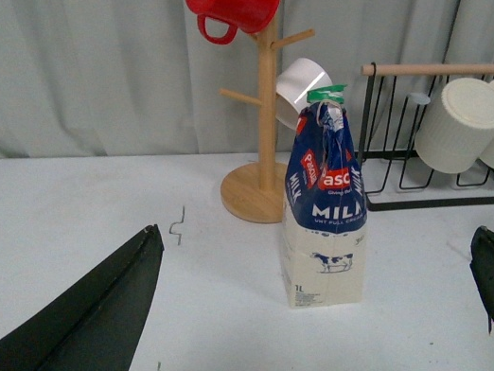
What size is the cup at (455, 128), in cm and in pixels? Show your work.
Real size ≈ 12.1 cm
Endpoints: (428, 165), (491, 82)
Size in the image = sqrt((491 - 428)^2 + (165 - 82)^2) = 104 px
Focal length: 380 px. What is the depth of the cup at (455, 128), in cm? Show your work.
Distance = focal length * real size / size in the image = 380 * 12.1 / 104 = 44.2 cm
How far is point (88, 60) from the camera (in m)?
0.482
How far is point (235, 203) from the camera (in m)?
0.494
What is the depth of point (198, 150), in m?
0.609
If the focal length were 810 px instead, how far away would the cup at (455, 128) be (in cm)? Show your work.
Distance = focal length * real size / size in the image = 810 * 12.1 / 104 = 94.2 cm
